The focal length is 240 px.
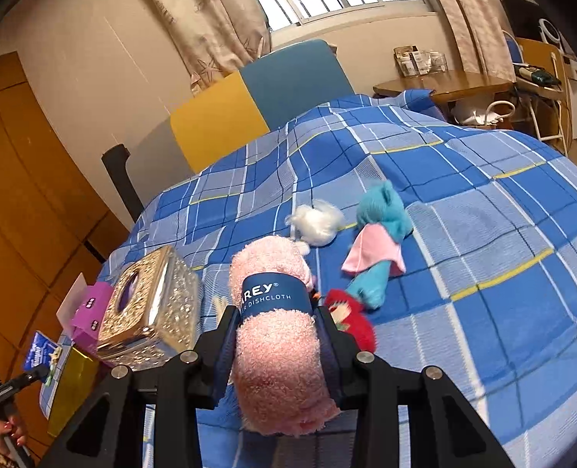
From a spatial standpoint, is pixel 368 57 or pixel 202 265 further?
pixel 368 57

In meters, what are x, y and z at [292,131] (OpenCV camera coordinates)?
(0.015, -0.311, 0.666)

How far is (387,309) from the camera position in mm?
215

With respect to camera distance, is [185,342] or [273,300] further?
[185,342]

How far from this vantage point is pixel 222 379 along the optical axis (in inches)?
2.74

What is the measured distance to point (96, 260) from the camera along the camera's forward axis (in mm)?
1110

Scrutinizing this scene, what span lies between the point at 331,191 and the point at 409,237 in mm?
190

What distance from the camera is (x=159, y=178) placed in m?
0.993

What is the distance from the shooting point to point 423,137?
1.327 ft

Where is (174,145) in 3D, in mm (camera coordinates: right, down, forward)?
(-502, -405, 922)

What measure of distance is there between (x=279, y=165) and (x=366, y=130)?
0.805ft

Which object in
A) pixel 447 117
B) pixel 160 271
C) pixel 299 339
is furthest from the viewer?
pixel 447 117

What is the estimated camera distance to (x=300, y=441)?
14.2cm

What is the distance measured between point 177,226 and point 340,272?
0.549 m

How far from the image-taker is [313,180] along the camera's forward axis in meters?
0.494

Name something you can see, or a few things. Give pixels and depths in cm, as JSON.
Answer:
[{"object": "glittery gold tissue box", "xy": [150, 307], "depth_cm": 22.0}, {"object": "rolled pink dishcloth", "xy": [277, 357], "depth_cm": 8.4}, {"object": "blue plaid bedspread", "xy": [474, 218], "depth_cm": 23.5}, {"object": "purple carton", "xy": [88, 314], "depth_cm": 23.0}, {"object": "teal plush", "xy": [381, 226], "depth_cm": 24.5}, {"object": "white fluffy toy", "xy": [317, 219], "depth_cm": 32.3}]

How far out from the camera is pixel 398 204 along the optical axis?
24.6cm

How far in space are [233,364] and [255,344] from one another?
15 millimetres
